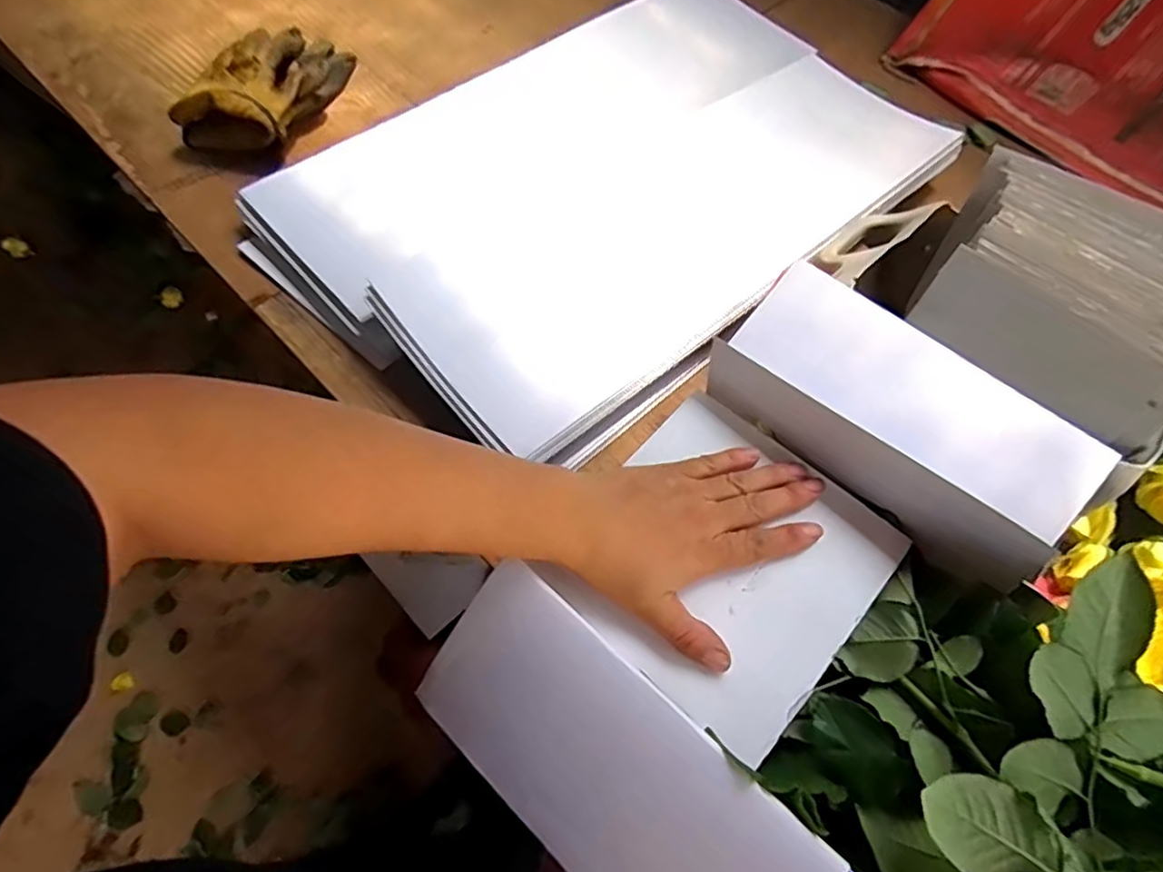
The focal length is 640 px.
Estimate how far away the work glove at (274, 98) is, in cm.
71.3
